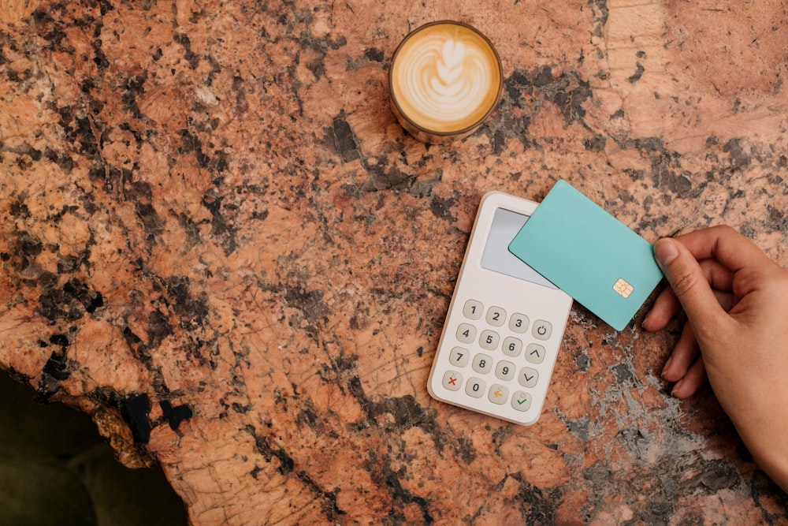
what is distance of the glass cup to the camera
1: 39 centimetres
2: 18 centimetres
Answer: 1: 39 centimetres
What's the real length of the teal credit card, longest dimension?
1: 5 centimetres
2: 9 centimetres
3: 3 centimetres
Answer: 2: 9 centimetres
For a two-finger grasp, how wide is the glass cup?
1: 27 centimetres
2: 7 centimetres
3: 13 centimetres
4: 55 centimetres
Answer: 2: 7 centimetres
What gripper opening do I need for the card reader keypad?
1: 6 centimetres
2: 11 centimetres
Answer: 1: 6 centimetres
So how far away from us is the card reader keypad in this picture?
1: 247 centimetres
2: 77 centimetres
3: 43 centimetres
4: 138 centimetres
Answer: 3: 43 centimetres
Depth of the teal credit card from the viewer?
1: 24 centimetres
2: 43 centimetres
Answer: 2: 43 centimetres
